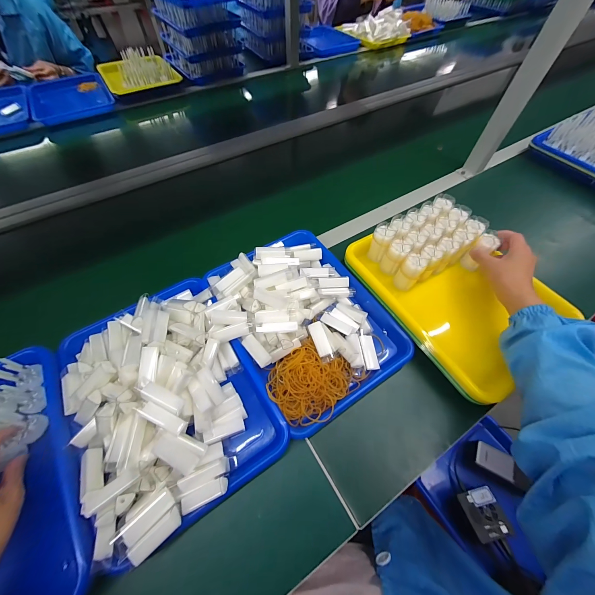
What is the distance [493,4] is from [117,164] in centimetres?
256.5

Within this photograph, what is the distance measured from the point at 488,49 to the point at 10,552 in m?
3.042

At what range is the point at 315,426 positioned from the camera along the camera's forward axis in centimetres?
36.3

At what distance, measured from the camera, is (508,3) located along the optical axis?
164.2cm

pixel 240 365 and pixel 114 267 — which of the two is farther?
pixel 114 267

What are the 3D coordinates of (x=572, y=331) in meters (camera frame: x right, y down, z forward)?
(0.323, 0.040, 0.306)

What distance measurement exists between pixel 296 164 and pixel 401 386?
148.3cm

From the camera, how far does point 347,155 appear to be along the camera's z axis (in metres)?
1.674

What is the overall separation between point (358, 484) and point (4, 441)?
45.9cm

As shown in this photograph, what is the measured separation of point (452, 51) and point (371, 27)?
1.062 metres

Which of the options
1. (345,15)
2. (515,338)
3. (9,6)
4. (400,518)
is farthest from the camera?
(345,15)

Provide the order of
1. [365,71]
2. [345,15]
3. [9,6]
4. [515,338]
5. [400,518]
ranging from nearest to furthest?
[515,338]
[400,518]
[9,6]
[345,15]
[365,71]

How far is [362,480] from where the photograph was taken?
36.3cm

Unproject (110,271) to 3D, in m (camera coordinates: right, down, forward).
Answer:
(-0.804, -0.110, 1.118)

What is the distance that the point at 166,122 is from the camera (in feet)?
3.494

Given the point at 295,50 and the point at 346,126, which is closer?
the point at 295,50

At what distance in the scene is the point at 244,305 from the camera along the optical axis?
0.467 m

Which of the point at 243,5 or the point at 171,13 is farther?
the point at 243,5

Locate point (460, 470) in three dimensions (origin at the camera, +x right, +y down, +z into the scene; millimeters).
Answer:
(365, 387, 584)

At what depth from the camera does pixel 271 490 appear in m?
0.365

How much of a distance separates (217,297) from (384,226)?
1.070ft

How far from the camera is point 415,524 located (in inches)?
15.64

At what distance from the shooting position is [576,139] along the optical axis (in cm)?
71.8
